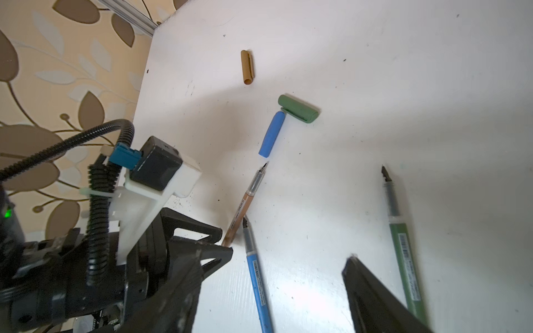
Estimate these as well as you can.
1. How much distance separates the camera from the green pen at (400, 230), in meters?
0.145 meters
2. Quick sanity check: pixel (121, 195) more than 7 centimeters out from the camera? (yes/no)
Yes
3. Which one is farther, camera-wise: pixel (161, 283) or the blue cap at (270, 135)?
The blue cap at (270, 135)
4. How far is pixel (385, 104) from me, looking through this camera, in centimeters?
17.8 centimeters
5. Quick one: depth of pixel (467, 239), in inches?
5.2 inches
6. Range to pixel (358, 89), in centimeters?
19.5 centimeters
